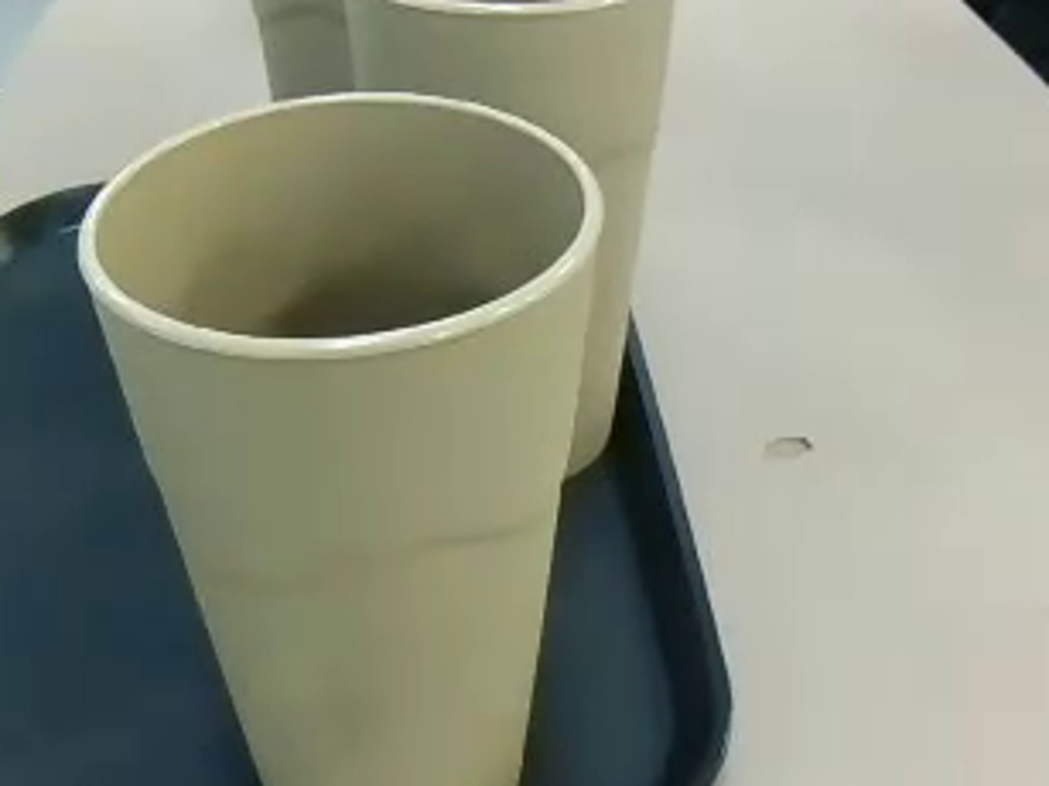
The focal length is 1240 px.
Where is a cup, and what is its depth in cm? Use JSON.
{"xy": [339, 285], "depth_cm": 25.7}
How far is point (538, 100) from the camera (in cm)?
27.6
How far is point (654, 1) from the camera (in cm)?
27.2
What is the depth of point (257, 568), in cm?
20.9
